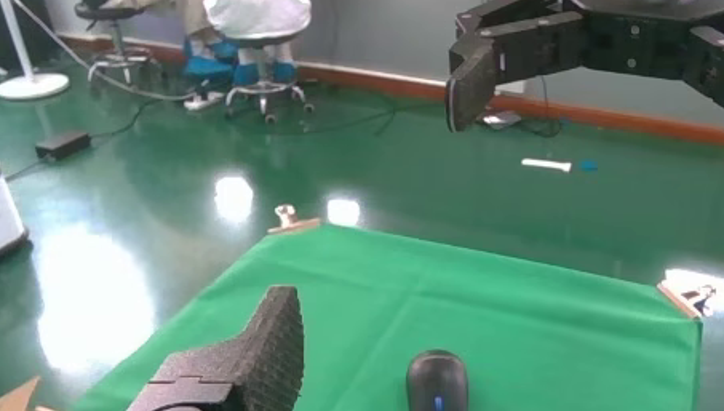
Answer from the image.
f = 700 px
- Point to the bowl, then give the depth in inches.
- not in frame
- Where in the image can you see the mouse?
- (435, 391)
- What's the distance to the spot at (461, 291) from the camera position in inches?
- ~33.7 inches
- Which of the spot at (387, 362) and the can is the camera farther from?
- can not visible
